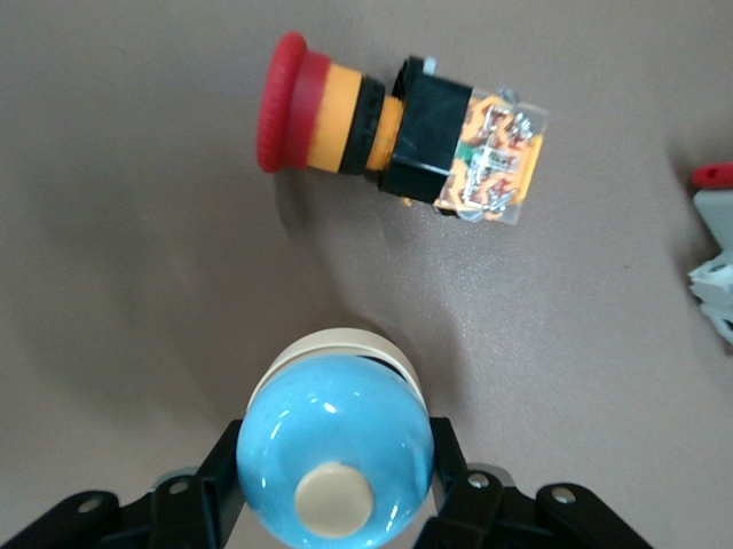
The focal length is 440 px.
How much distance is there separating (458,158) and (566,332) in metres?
0.079

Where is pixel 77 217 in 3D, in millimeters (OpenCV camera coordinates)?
(-99, -20, 148)

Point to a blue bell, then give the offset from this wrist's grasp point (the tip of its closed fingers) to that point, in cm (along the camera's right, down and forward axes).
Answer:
(335, 444), offset (0.2, -1.6, -5.0)

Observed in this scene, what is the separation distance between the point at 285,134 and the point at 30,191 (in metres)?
0.097

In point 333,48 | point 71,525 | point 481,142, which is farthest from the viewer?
point 333,48

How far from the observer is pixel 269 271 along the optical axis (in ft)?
0.501

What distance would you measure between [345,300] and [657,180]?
0.115 meters

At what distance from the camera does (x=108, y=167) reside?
146mm

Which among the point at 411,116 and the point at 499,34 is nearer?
the point at 411,116

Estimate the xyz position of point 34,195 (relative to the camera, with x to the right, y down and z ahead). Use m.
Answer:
(-0.112, -0.027, 0.147)

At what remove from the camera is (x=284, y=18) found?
140 millimetres

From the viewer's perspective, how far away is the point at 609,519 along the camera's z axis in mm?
96

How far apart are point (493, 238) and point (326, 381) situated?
0.075 meters

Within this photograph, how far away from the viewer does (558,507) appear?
3.93 inches

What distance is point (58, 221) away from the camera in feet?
0.487

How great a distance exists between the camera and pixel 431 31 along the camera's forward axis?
142 mm

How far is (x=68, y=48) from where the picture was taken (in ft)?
0.459

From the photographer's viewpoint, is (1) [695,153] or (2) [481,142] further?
(1) [695,153]

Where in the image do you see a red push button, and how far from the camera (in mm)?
(395,130), 120 mm
